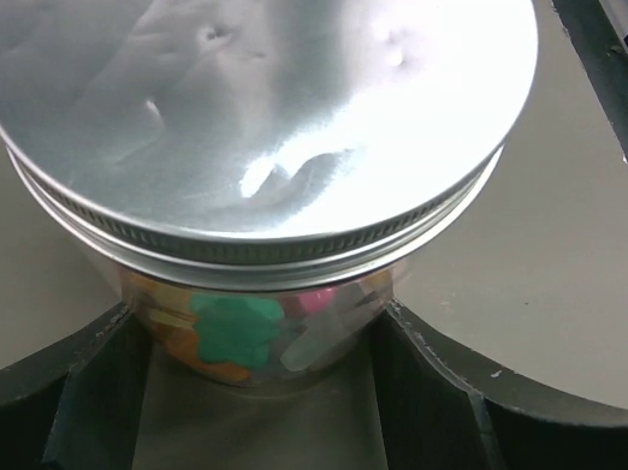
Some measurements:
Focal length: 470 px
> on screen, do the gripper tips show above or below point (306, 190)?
below
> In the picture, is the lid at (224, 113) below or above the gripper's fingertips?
above
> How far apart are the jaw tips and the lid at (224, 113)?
9.5 centimeters
